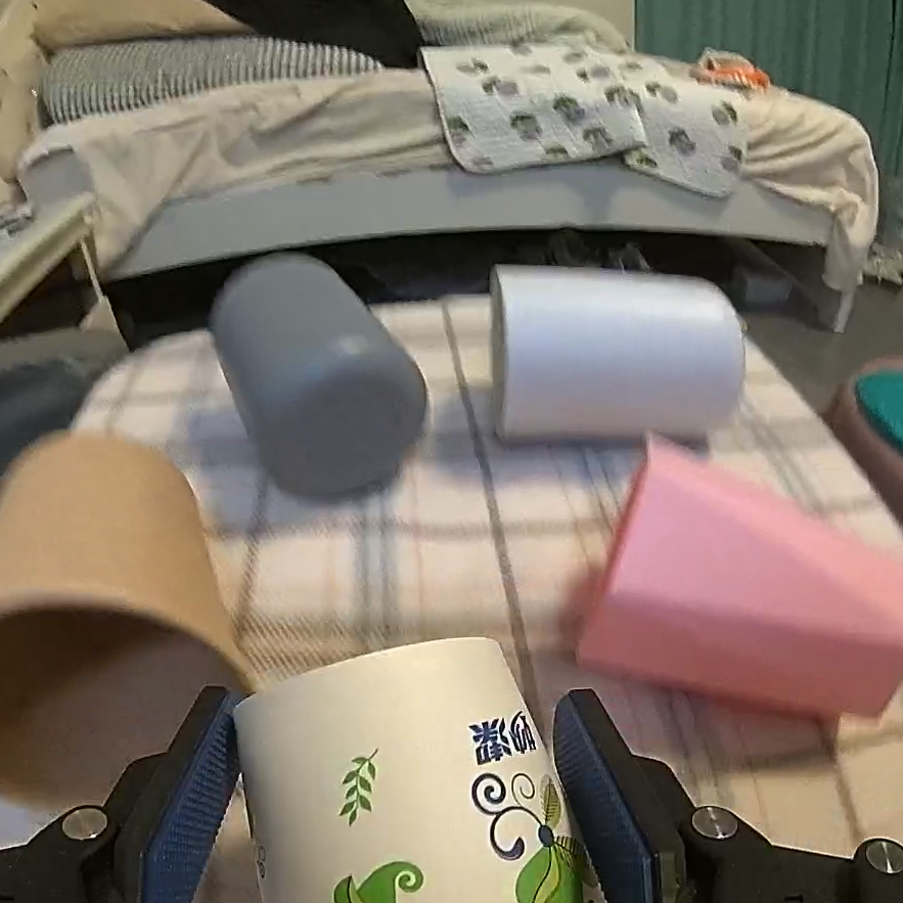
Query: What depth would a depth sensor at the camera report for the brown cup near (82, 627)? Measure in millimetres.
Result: 203 millimeters
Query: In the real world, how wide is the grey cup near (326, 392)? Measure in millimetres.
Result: 63 millimeters
